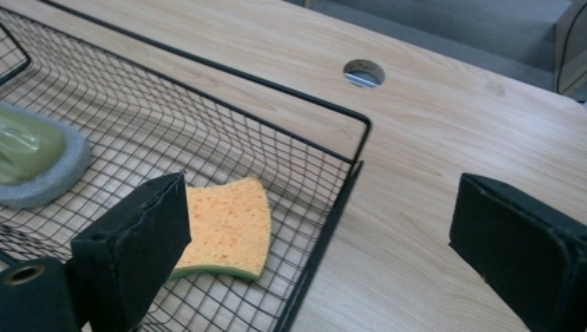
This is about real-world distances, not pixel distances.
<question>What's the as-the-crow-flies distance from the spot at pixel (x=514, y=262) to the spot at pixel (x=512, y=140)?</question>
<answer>0.306 m</answer>
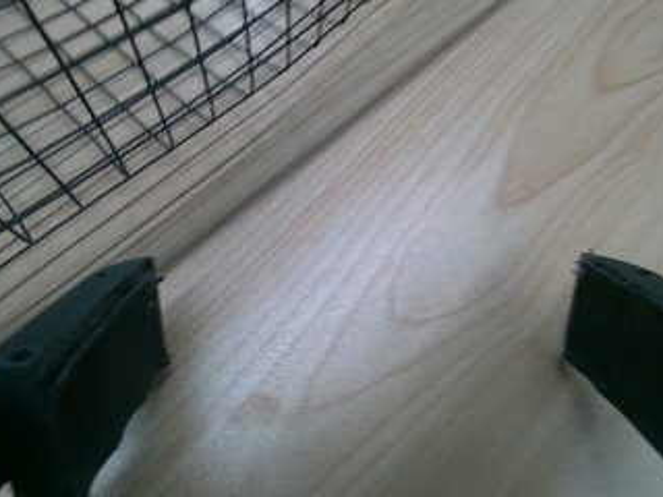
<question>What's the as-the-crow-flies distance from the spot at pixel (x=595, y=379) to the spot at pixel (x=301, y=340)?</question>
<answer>0.057 m</answer>
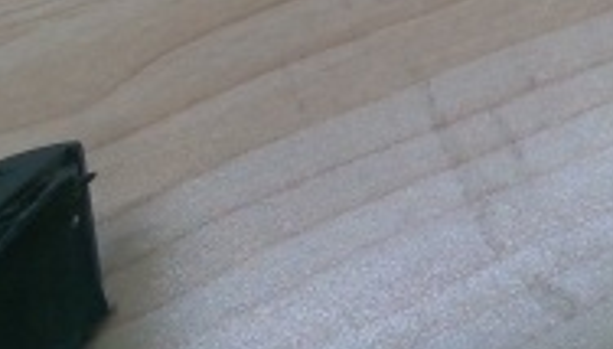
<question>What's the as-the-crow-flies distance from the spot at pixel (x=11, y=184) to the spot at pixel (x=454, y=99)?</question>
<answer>0.063 m</answer>
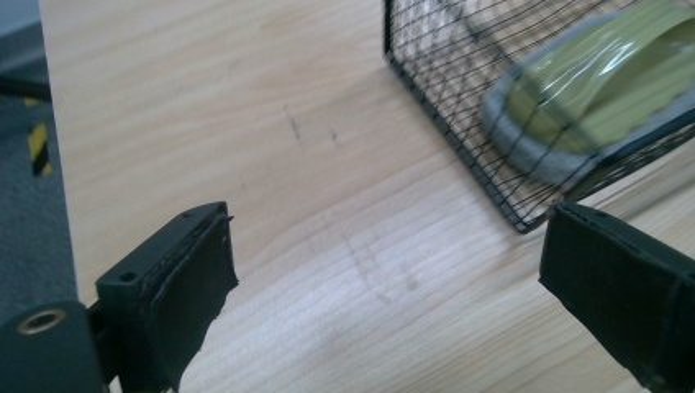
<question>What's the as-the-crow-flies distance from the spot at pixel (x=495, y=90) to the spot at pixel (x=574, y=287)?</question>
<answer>0.139 m</answer>
